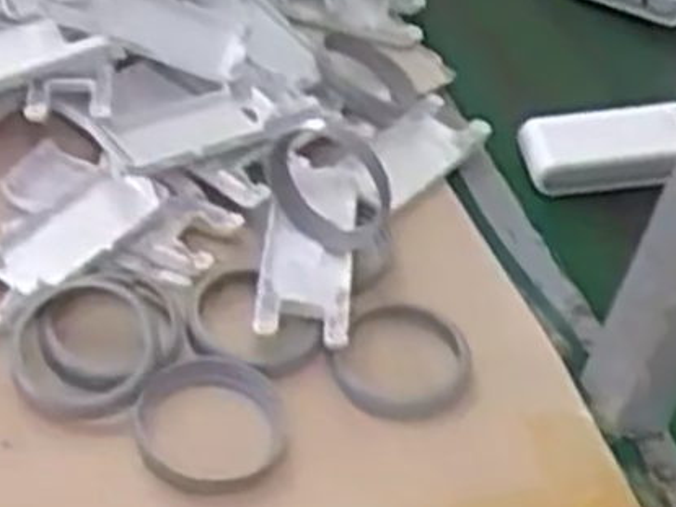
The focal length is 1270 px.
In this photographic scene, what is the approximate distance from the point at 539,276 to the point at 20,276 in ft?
0.803

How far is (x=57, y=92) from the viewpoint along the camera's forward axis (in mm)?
599

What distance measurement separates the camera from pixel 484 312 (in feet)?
1.875

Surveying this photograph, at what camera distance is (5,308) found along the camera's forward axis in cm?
52.1

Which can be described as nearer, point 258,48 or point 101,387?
point 101,387

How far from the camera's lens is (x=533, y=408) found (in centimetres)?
54.1

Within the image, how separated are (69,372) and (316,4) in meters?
0.306

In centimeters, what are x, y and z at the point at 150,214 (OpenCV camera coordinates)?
(-8.5, -1.8, 56.9)

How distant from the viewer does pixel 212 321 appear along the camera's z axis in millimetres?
539

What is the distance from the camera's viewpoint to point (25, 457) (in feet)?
1.592

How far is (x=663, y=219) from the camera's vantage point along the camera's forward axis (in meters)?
0.494

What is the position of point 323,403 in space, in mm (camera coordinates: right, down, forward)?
(-6, 62, 524)

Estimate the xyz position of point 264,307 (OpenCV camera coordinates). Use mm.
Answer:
(-31, 22, 530)

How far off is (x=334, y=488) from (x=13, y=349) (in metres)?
0.138

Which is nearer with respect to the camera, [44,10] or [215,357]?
[215,357]

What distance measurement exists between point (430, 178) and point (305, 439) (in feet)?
0.610

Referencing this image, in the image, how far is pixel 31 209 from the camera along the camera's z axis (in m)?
0.572

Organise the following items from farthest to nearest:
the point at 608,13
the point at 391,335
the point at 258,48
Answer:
the point at 608,13 > the point at 258,48 > the point at 391,335

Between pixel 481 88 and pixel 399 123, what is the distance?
0.233 feet

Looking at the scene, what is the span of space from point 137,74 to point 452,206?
0.553 feet

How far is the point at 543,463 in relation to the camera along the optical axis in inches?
20.33

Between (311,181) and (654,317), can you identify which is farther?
(311,181)

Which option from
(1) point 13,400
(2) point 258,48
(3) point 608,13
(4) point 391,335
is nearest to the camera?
(1) point 13,400
